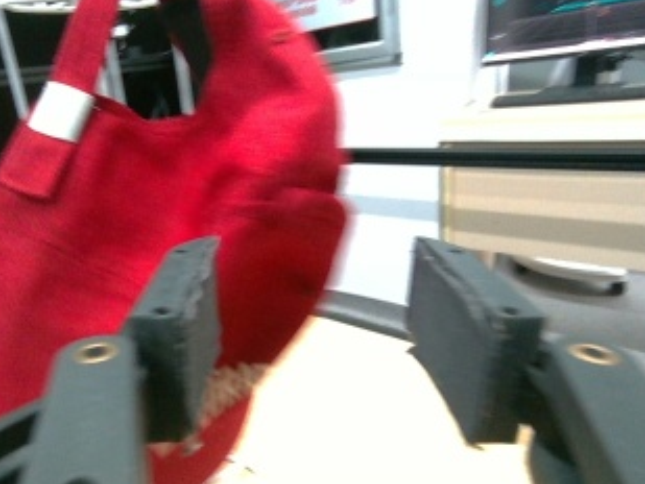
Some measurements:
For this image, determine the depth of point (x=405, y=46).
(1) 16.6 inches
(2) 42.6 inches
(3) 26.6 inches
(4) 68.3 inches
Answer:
4
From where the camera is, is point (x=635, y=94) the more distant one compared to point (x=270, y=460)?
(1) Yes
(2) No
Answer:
1
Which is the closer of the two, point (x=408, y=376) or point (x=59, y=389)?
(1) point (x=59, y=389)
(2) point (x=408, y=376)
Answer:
1
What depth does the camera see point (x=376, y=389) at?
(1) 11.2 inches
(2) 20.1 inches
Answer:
2
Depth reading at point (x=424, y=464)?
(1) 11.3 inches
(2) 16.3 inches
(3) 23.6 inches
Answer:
2
